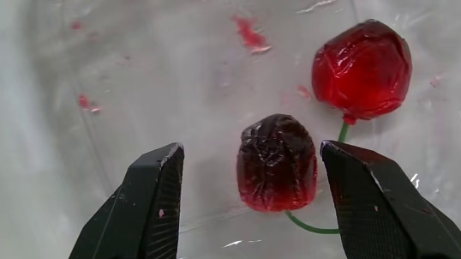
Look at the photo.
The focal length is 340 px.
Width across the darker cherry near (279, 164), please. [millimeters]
25 mm
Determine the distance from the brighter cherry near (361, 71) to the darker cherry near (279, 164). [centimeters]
3.7 cm
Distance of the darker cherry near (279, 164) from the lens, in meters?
0.098 m
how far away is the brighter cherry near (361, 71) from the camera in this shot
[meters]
0.100 m
